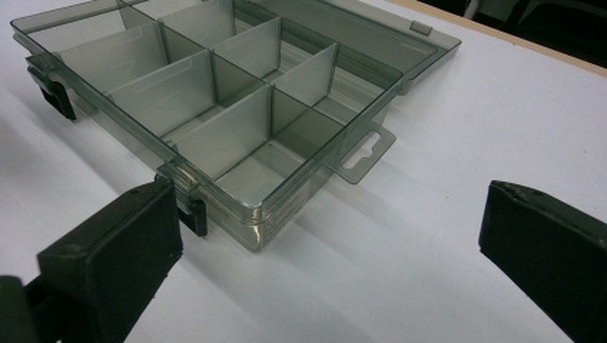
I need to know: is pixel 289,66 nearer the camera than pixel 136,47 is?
no
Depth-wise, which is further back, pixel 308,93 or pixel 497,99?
pixel 497,99
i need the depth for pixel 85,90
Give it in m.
0.152 metres
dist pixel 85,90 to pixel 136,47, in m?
0.057 metres
